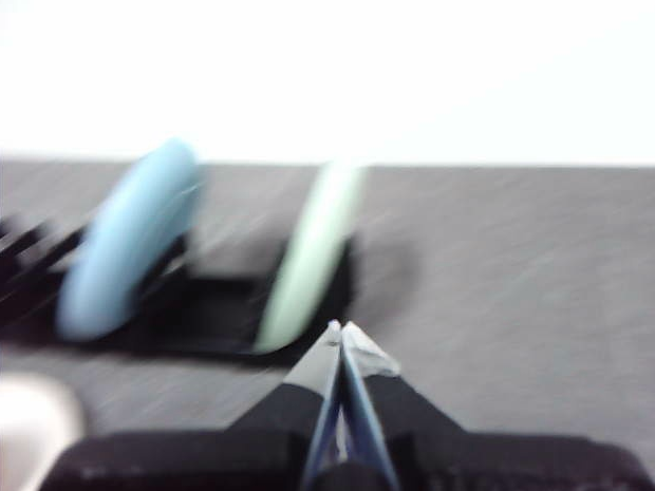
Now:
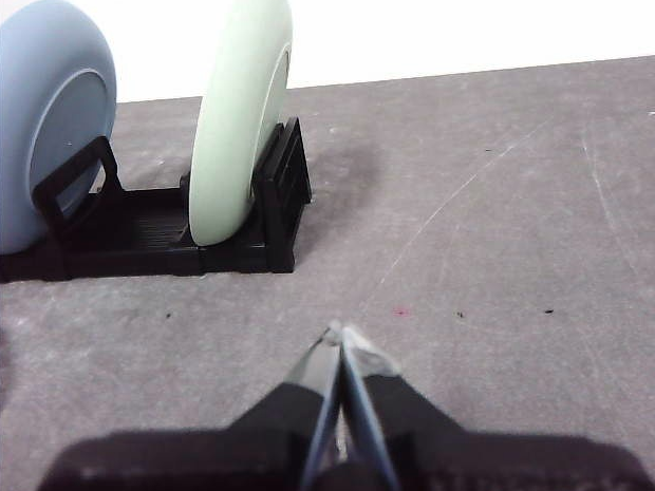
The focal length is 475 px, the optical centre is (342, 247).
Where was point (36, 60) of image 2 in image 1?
[153, 196]
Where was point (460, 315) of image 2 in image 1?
hidden
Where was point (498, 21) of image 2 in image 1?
[537, 126]
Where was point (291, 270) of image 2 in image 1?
hidden
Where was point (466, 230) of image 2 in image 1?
[493, 352]
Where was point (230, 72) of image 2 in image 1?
[314, 236]
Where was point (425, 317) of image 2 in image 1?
hidden
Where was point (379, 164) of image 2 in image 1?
[419, 265]
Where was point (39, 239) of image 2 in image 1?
[128, 322]
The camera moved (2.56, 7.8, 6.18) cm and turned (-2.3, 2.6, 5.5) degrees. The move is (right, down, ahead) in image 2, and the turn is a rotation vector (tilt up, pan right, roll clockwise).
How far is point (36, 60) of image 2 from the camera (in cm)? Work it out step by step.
Match in image 1: (153, 196)
Lens distortion: small
Corrected for the turn = (153, 196) rotated by (2.3, -2.6, -5.5) degrees = (122, 195)
Parallax in y = 195 - 60 = 135 px
Pixels from centre = 195 - 247 = -52 px
Depth = (focal length · move down - pixels from centre · move ahead) / parallax = (475 · 7.8 - (-52) · 6.18) / 135 = (3705 - (-321.36)) / 135 = 4026.36 / 135 = 29.8 cm
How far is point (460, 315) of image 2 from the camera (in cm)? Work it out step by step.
Match in image 1: hidden, so can't triangulate
Depth ≈ 30.0 cm
